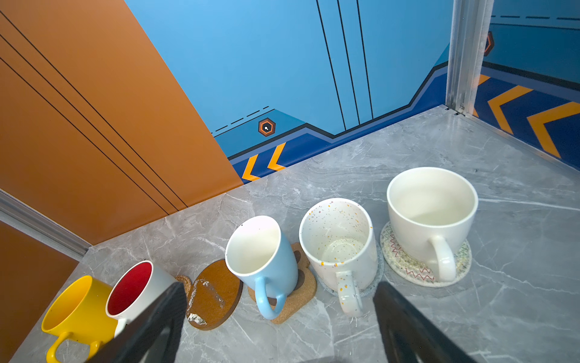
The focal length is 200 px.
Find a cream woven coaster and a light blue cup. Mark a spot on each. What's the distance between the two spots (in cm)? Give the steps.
Cream woven coaster: at (409, 269), depth: about 27.5 cm
Light blue cup: at (248, 251), depth: about 31.0 cm
Difference across the image: about 22.4 cm
Depth difference = 31.0 - 27.5 = 3.5 cm
Total distance = sqrt(difference across the image^2 + depth difference^2) = sqrt(22.4^2 + 3.5^2) = 22.7 cm
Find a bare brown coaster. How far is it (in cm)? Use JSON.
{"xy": [214, 295], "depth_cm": 35.7}
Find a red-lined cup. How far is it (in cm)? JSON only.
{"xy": [137, 281], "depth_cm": 37.7}
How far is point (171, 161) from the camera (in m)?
0.553
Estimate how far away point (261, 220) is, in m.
0.305
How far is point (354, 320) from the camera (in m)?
0.265
